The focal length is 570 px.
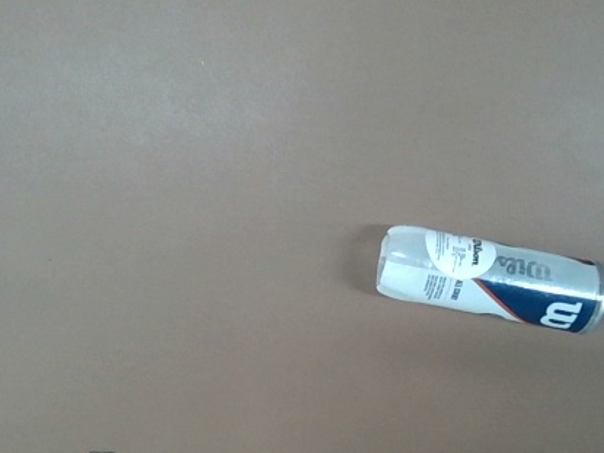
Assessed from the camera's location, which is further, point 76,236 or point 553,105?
point 76,236

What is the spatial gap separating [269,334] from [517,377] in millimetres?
281

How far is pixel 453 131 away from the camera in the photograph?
0.587 meters

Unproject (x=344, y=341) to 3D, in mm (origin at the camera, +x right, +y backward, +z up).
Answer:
(47, -617, -128)

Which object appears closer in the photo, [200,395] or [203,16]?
[203,16]

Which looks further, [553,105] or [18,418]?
[18,418]

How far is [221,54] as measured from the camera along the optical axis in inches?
23.36

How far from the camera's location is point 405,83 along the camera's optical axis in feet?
1.919

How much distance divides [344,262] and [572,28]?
328 millimetres

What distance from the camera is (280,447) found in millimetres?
635

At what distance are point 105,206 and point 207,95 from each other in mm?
162

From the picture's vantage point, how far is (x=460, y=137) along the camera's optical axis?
0.587 metres

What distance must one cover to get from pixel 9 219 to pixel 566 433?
0.667 meters

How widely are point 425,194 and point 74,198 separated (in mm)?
376

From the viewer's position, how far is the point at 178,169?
1.997ft

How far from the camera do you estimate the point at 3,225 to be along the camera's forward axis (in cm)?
62.7

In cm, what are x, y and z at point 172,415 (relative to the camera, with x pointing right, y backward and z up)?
(-15.0, -63.9, -21.9)

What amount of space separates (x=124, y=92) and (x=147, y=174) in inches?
3.38

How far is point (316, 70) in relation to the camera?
1.932 feet

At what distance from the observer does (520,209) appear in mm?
590

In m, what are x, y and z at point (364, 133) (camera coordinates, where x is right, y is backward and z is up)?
(0.065, -0.592, 0.095)
